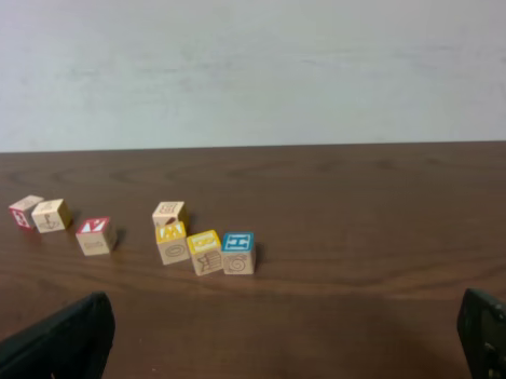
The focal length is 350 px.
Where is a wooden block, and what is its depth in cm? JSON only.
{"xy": [240, 241], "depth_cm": 34.2}
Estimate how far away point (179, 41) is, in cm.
54.2
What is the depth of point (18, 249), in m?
0.408
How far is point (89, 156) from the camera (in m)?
0.634
